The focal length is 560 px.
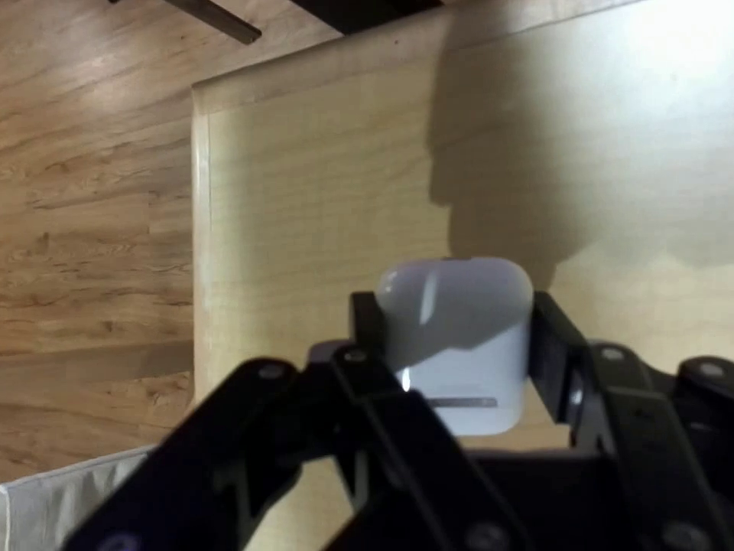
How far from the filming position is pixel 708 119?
7.22 inches

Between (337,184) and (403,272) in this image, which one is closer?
(403,272)

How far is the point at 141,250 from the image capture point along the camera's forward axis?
1.555 meters

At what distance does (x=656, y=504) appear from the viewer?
7.6 cm

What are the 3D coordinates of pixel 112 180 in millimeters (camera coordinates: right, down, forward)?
(-747, -280, 1628)

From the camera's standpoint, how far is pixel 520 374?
0.511ft

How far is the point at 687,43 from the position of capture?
187mm

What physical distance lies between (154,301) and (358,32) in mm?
1404

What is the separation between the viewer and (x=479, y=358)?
0.152m

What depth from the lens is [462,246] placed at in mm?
226

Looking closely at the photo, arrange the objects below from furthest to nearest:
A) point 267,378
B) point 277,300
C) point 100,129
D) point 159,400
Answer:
1. point 100,129
2. point 159,400
3. point 277,300
4. point 267,378

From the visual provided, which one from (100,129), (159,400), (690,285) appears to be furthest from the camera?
(100,129)

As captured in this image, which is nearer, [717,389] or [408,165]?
[717,389]

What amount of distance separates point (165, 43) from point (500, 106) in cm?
154.0

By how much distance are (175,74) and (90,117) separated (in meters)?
0.391

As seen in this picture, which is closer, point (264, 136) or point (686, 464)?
point (686, 464)

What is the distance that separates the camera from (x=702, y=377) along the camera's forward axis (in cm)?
12.0

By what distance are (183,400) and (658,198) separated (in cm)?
142.9

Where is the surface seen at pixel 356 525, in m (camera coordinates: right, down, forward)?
(-0.002, 0.037, 0.083)

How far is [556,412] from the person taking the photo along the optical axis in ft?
0.467

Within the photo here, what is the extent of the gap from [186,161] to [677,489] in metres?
1.514

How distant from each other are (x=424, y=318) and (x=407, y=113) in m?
0.120

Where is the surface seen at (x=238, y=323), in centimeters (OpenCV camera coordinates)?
(-6.6, 2.5, 28.9)
